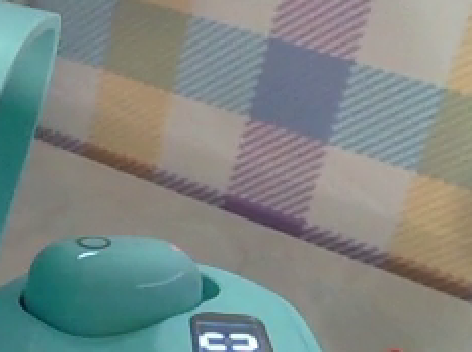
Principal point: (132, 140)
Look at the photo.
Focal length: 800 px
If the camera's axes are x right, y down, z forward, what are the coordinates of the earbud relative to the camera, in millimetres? (-4, 16, 87)
